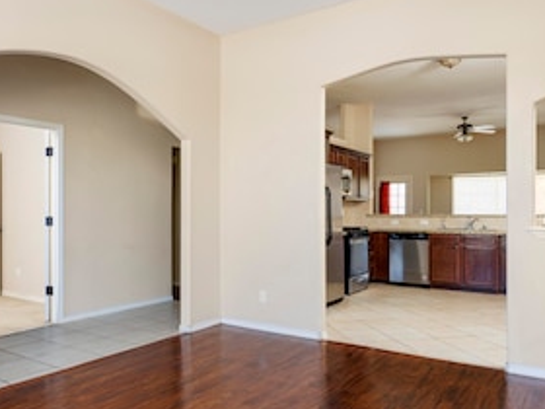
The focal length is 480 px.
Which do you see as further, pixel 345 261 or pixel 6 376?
pixel 345 261

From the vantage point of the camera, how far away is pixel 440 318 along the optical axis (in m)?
6.00

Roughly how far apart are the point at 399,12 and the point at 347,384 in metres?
3.04

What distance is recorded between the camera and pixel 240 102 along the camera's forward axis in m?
5.15

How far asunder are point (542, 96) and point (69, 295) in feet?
15.3

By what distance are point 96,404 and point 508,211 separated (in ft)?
10.7

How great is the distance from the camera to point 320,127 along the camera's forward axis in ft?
15.6

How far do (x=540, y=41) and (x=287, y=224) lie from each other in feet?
8.02

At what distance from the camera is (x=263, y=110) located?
16.5 ft

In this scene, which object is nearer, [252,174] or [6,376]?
[6,376]

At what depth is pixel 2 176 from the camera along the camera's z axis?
19.1 feet

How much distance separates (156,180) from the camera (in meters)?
6.40

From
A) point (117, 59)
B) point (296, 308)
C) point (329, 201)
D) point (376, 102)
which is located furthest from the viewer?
point (376, 102)

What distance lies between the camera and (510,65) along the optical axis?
157 inches

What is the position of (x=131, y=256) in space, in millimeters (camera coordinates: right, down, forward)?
(-1838, 657, 5902)

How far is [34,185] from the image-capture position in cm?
555

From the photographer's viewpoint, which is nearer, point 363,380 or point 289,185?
point 363,380

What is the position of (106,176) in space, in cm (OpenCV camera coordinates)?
(-204, -34, 556)

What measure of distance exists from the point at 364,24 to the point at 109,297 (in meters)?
4.01

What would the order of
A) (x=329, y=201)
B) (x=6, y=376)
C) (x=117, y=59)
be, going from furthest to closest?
(x=329, y=201), (x=117, y=59), (x=6, y=376)

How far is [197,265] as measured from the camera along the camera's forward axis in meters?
4.84

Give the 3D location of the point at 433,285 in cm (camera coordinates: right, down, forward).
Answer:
(252, 134, 849)

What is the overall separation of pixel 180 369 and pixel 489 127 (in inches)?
295
